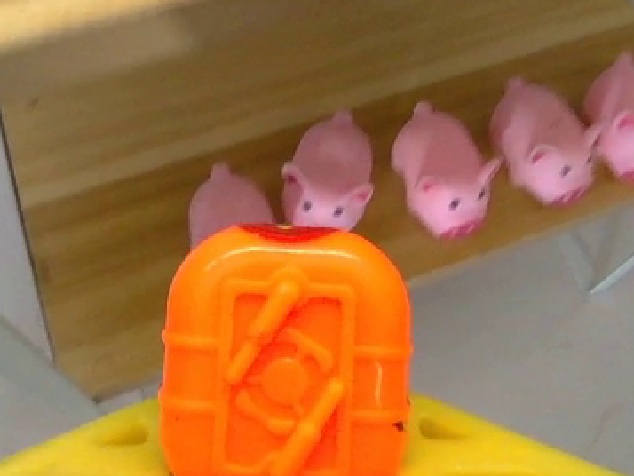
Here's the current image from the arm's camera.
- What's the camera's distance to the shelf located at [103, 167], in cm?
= 27.2
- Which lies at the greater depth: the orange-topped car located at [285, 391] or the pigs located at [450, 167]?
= pigs
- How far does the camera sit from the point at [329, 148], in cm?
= 25.6
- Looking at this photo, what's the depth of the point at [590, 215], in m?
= 0.280
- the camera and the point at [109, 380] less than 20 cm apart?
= No.
